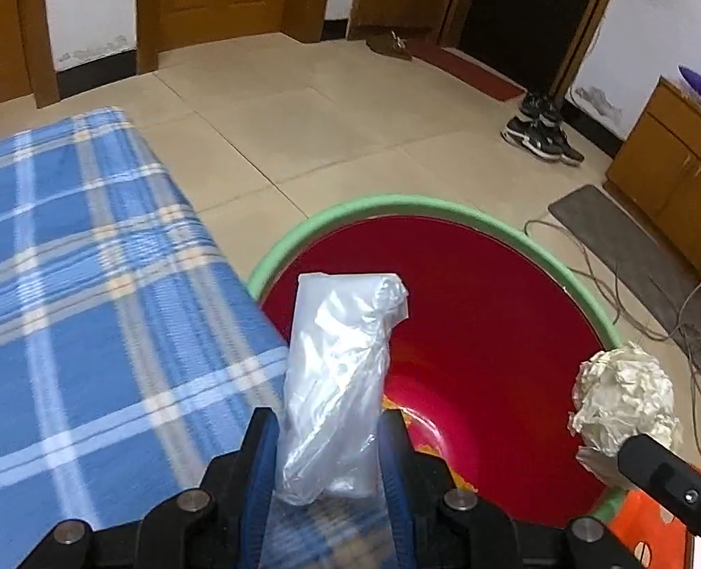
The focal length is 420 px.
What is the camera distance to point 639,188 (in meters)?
1.42

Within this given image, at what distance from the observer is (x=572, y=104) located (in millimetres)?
1982

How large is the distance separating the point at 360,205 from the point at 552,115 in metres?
2.08

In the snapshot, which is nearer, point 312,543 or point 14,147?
point 312,543

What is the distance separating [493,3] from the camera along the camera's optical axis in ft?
6.95

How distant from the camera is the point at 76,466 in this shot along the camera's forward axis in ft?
0.41

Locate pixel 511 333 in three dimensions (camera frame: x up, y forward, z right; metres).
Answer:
(-0.038, 0.321, 0.129)

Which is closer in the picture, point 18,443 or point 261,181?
point 18,443

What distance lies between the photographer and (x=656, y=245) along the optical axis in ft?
4.65

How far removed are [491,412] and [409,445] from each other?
1.003 feet

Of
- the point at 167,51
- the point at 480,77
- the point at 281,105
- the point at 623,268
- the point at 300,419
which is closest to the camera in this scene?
the point at 300,419

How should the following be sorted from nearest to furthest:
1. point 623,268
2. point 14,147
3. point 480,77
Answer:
1. point 14,147
2. point 623,268
3. point 480,77

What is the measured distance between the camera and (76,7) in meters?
1.07

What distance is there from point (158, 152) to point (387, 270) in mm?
1097

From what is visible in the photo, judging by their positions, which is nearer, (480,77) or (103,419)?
(103,419)

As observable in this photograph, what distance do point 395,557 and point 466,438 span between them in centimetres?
30.1

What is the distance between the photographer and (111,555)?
0.06 meters

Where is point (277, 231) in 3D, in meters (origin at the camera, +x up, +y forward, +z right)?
(0.130, 1.017, -0.178)

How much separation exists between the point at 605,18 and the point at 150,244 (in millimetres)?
2430

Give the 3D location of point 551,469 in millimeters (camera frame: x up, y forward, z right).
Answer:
(-128, 253, 144)

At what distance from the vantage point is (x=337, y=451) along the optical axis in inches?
4.33

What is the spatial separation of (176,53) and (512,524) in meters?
2.14

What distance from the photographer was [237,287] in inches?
7.62
